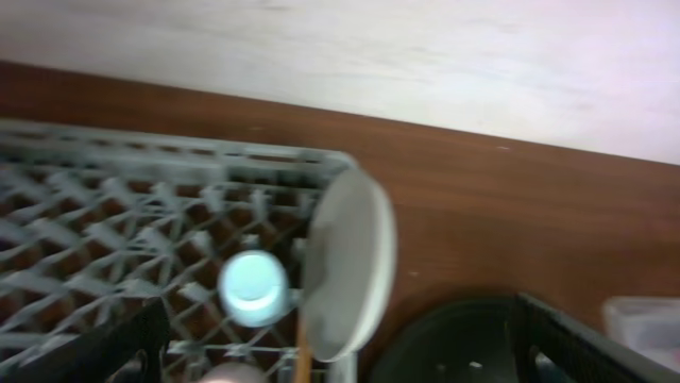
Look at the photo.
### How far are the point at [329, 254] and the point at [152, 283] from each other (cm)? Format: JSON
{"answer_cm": 21.5}

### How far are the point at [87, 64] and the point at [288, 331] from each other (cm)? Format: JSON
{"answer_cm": 49.4}

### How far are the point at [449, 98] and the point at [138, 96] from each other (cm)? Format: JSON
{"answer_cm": 47.6}

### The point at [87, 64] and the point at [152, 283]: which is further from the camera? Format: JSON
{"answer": "point at [87, 64]"}

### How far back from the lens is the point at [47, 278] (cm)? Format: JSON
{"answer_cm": 36.1}

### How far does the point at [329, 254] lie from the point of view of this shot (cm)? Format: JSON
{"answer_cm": 40.3}

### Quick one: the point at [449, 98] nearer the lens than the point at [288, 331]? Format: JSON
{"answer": false}

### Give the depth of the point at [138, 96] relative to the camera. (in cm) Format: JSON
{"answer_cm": 52.9}

